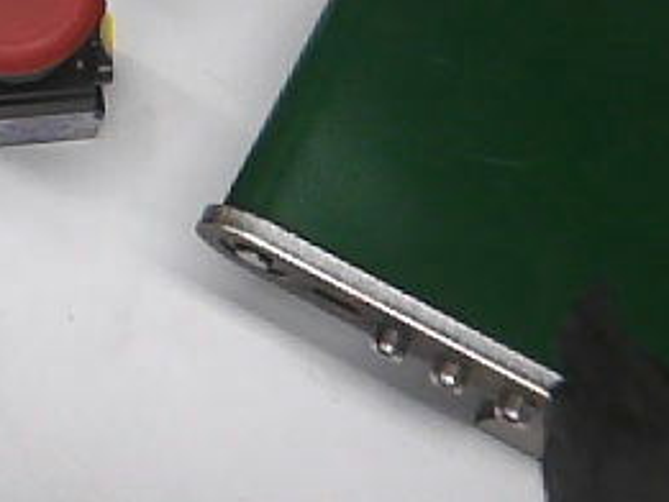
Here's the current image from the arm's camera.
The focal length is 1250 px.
1. How much further away from here is the spot at pixel (85, 126) than the spot at pixel (331, 170)?
Approx. 1.9 inches
2. Between the spot at pixel (534, 242) and the spot at pixel (52, 295), which is nearer the lens?
The spot at pixel (534, 242)
3. Find the distance between the spot at pixel (331, 467) and the camera.
Approx. 12.5 inches
4. Please compute the straight-line distance between the spot at pixel (85, 126) and the spot at pixel (331, 170).
Approx. 3.2 inches
5. What is the distance between the camera and the spot at pixel (536, 431)?
Approx. 11.9 inches
6. Can you tell how far the spot at pixel (642, 11) is from the camera?
Approx. 11.1 inches
